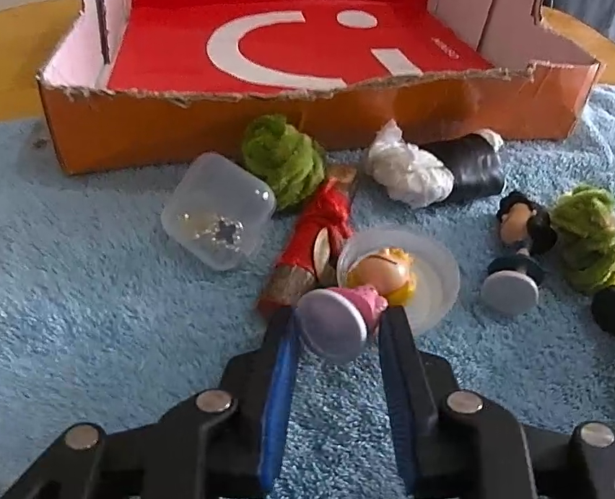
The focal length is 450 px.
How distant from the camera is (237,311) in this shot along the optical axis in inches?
5.62

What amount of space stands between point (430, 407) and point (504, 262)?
0.09 metres

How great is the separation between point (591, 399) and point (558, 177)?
4.93 inches

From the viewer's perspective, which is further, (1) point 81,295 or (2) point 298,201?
(2) point 298,201

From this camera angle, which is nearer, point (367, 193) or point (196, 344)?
point (196, 344)

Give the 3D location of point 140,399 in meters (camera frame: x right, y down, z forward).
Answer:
(-0.049, 0.045, 0.119)

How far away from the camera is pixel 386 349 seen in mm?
104

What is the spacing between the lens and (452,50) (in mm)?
288

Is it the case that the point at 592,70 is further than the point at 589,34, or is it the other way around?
the point at 589,34

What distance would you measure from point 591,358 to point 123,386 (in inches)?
6.28

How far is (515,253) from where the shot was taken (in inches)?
5.90

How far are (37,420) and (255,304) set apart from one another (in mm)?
81

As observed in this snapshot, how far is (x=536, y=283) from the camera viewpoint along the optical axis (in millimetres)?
148

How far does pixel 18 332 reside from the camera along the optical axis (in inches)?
4.95

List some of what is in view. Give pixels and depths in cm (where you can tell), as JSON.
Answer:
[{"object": "black roll", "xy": [470, 164], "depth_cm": 17.6}, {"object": "orange cardboard box", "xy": [315, 122], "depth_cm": 16.7}, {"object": "red wrapped stick", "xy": [320, 239], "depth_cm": 14.7}, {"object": "clear plastic container", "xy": [217, 219]}, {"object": "white crumpled bag", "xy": [409, 174], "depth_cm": 16.5}, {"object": "clear lid", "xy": [434, 283]}]

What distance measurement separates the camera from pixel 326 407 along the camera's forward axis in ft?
0.41

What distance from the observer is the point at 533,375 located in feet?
0.44

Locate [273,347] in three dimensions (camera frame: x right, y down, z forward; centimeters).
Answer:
(-0.8, 2.3, 10.1)
